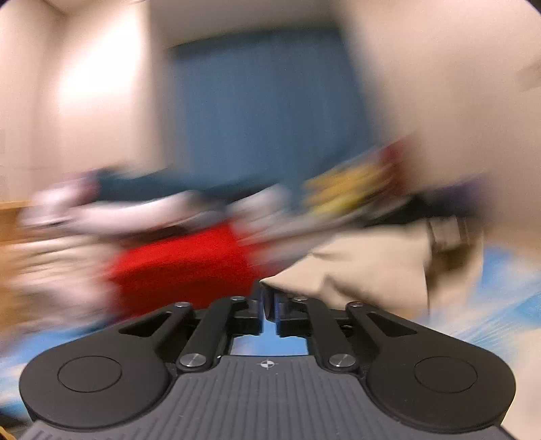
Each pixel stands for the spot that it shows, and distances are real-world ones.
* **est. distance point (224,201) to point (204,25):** 177.0 centimetres
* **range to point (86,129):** 118.2 centimetres
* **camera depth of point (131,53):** 114.7 centimetres
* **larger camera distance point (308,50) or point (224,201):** point (308,50)
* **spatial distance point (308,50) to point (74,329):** 247.1 centimetres
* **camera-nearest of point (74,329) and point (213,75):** point (74,329)
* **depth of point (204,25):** 158.9 centimetres
